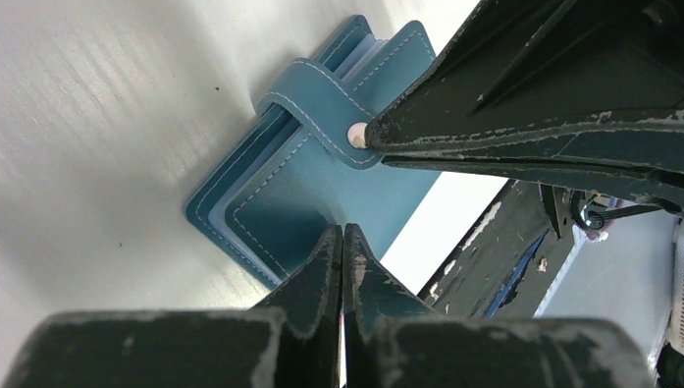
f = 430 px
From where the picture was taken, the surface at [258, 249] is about 13.1 centimetres away.
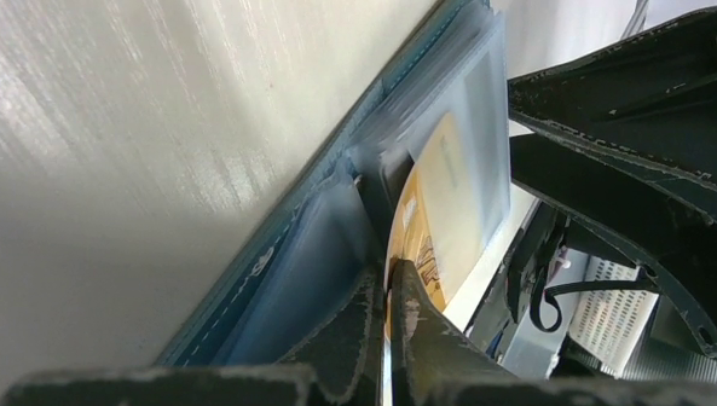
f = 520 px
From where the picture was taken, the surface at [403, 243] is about 14.3 centimetres away.
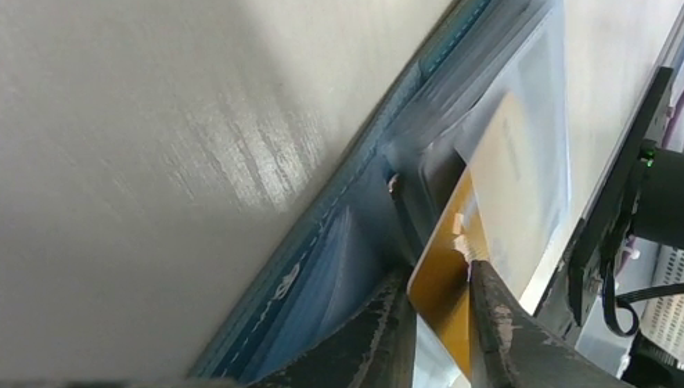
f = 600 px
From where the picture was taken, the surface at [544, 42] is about 14.6 centimetres away.
